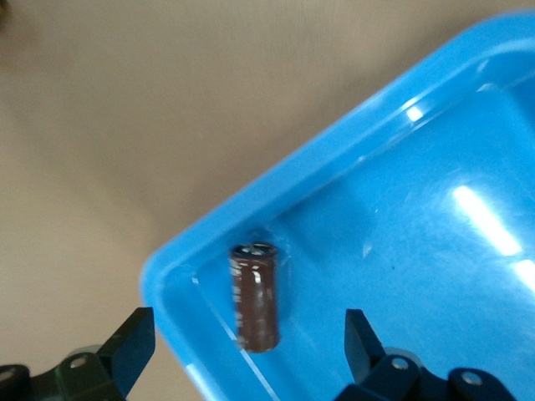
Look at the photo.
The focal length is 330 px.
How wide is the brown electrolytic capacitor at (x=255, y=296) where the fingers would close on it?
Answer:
Just about 2.6 cm.
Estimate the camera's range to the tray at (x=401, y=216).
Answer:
Looks like 18.0 cm.
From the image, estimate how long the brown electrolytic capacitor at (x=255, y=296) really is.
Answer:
Approximately 6.5 cm.
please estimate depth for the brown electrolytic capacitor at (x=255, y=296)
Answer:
I'd say 18.4 cm.
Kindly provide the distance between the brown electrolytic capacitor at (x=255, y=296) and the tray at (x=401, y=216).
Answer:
approx 9.3 cm
